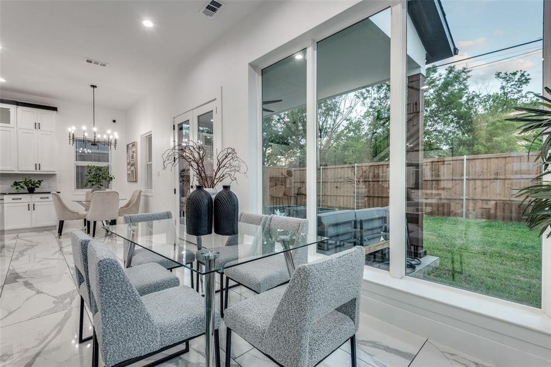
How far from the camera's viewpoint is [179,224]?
246 centimetres

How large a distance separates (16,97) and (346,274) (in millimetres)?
7931

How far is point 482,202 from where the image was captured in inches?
69.0

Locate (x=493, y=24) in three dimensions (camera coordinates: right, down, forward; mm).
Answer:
(1432, -1045, 1737)

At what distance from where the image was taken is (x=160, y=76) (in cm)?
493

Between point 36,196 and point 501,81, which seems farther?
point 36,196

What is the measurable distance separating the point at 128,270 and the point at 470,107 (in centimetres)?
266

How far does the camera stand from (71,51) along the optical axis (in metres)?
3.99

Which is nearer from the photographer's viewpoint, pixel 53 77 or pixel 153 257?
pixel 153 257

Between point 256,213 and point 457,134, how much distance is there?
7.28ft

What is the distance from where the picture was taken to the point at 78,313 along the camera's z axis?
219cm

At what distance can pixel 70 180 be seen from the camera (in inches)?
253

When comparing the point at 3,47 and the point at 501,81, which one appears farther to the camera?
the point at 3,47

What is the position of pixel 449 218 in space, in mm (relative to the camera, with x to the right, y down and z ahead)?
(1249, 252, 1894)

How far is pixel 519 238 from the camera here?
163 centimetres

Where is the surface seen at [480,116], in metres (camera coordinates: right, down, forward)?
(1.37, -0.45, 1.76)

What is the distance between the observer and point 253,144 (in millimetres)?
3252

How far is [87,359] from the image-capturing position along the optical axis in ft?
5.34

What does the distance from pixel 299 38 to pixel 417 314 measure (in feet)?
8.65

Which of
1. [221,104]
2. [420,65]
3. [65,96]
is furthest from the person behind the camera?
[65,96]

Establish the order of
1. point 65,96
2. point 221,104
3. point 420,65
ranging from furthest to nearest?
point 65,96
point 221,104
point 420,65

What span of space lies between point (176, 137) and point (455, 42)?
4.27m

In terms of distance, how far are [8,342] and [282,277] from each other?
1908 millimetres
